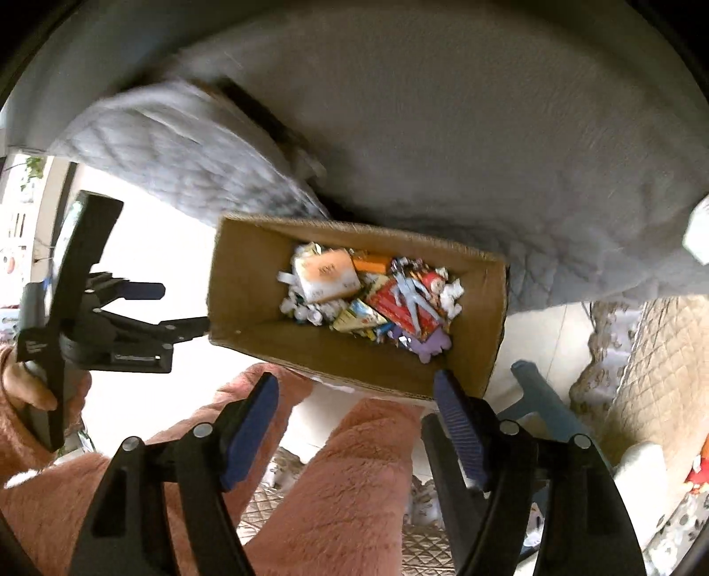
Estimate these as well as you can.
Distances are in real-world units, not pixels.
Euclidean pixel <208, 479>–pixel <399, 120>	15 centimeters
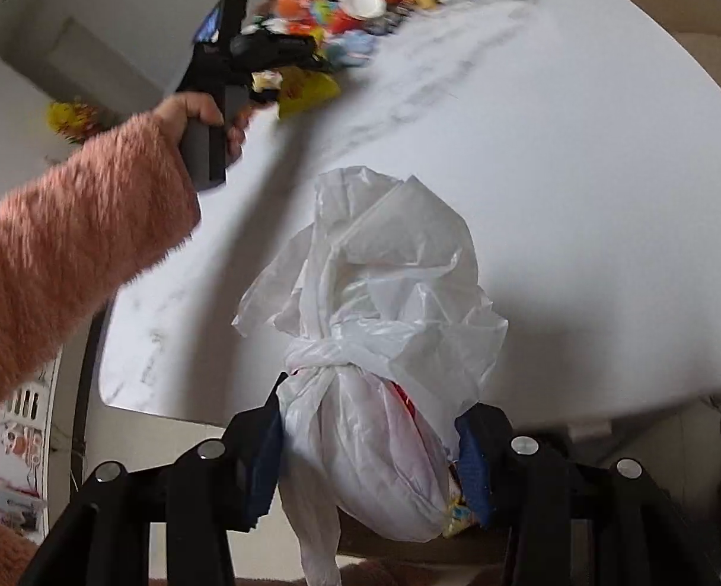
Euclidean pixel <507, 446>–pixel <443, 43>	40 centimeters
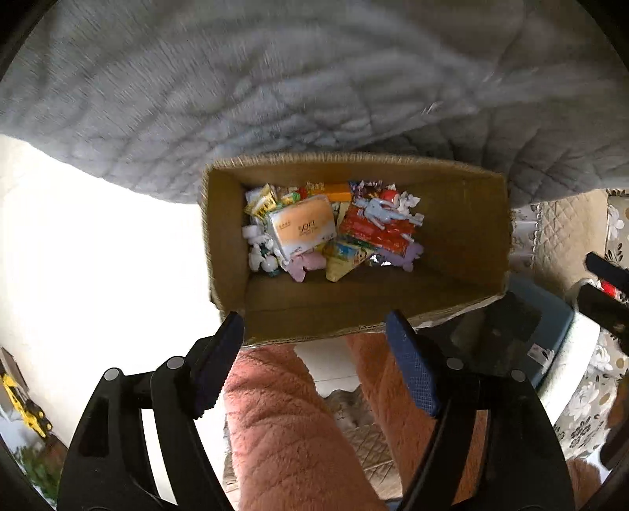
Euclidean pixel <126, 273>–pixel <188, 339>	28 centimeters
